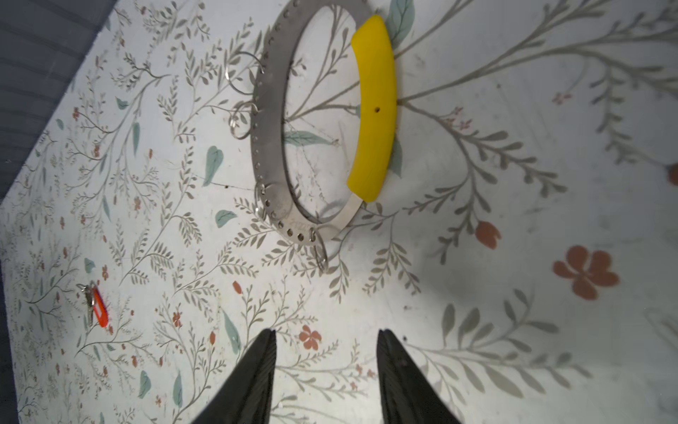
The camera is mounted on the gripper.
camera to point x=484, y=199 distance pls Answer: about 98 mm
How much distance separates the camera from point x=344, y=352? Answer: about 131 mm
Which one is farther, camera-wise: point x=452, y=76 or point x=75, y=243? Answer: point x=75, y=243
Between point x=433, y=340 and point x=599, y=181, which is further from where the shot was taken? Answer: point x=433, y=340
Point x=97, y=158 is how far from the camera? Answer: about 276 mm
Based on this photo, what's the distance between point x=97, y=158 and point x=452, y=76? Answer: about 364 mm
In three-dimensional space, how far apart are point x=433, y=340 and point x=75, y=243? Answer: about 435 mm
